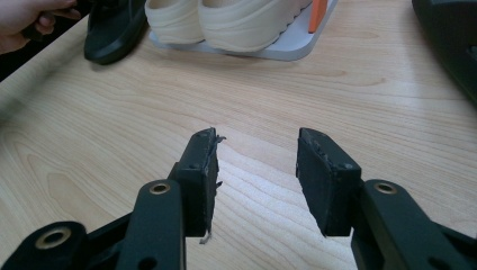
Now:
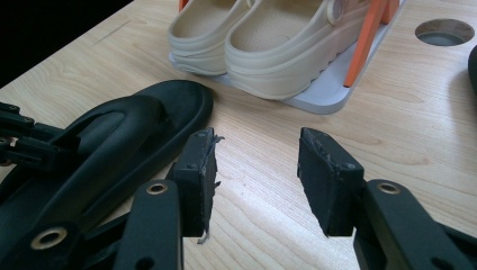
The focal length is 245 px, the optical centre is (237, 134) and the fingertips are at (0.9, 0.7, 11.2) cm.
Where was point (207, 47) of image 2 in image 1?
[182, 15]
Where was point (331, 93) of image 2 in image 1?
[298, 40]
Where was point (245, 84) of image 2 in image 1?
[220, 41]
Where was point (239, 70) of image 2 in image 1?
[212, 27]
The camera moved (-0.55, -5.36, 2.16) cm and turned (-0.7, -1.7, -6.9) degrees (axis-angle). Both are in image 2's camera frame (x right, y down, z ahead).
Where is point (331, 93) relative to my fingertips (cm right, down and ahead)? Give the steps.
In image 1: (298, 40)
Lens distortion: small
With the camera's turn undone = (298, 40) rotated by (0.7, 1.7, 6.9) degrees = (317, 44)
Shift in y = 44 - 93 = -49 px
Pixels from centre = 44 - 134 = -90 px
Depth = (focal length * move down - pixels from centre * move ahead) / shift = (245 * (-5.36) - (-90) * 2.16) / (-49) = (-1313.2 - (-194.4)) / (-49) = -1118.8 / (-49) = 22.8 cm
Right of the camera = (x - centre x) * depth / focal length = (331 - 237) * 22.8 / 245 = 8.7 cm
Down from the camera = (y - centre y) * depth / focal length = (93 - 134) * 22.8 / 245 = -3.8 cm
Offset = (right, down, depth) - fingertips = (8.7, -3.8, 22.8) - (0.9, 0.7, 11.2) = (7.8, -4.5, 11.6) cm
Between the fingers? no
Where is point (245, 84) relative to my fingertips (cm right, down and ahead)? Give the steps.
In image 1: (220, 41)
Lens distortion: small
With the camera's turn undone = (220, 41) rotated by (0.7, 1.7, 6.9) degrees = (239, 37)
Shift in y = 37 - 84 = -47 px
Pixels from centre = 37 - 134 = -97 px
Depth = (focal length * move down - pixels from centre * move ahead) / shift = (245 * (-5.36) - (-97) * 2.16) / (-47) = (-1313.2 - (-209.52)) / (-47) = -1103.68 / (-47) = 23.5 cm
Right of the camera = (x - centre x) * depth / focal length = (245 - 237) * 23.5 / 245 = 0.8 cm
Down from the camera = (y - centre y) * depth / focal length = (84 - 134) * 23.5 / 245 = -4.8 cm
Offset = (right, down, depth) - fingertips = (0.8, -4.8, 23.5) - (0.9, 0.7, 11.2) = (-0.1, -5.5, 12.3) cm
Between the fingers? no
